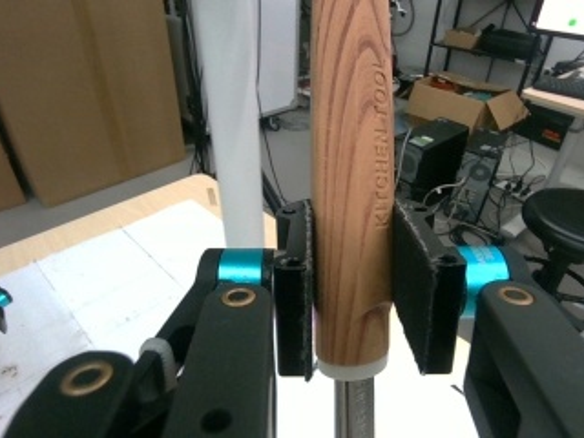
The range from the camera to pixel <55, 309> is 1.7 ft.
Measured from the camera, the closer of pixel <20, 121> and pixel <506, 190> is pixel <20, 121>.
Pixel <146, 316> has a depth from the camera of 1.7 ft.
Weighing pixel <438, 104> against pixel <121, 104> for camera distance, the nearer is pixel <121, 104>.
Pixel <55, 159> sits 5.7 ft from the camera.
